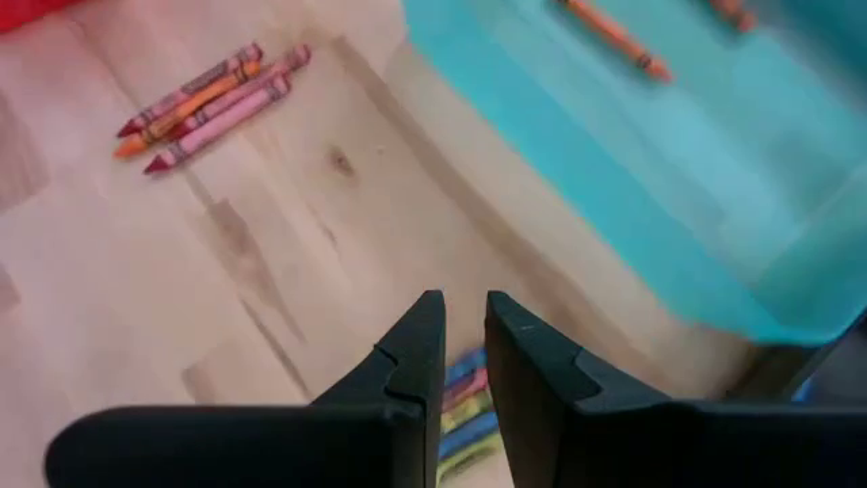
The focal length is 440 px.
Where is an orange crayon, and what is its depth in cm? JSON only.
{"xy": [137, 143], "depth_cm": 24.0}
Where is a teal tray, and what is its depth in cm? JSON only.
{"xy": [706, 164], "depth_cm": 24.4}
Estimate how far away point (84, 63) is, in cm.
25.4
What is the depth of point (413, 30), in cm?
26.1
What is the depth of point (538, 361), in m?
0.071
